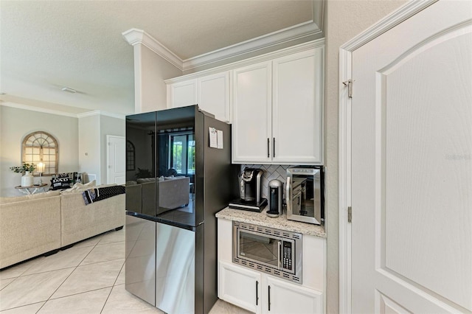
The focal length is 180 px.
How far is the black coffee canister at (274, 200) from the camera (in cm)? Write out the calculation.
Endpoints: (275, 179), (274, 217)
True span ~ 35.6 cm
Span in the image = sqrt((275 - 274)**2 + (217 - 179)**2) = 38 px
Distance from the camera = focal length * true span / span in the image = 180 * 35.6 / 38 = 168.6 cm
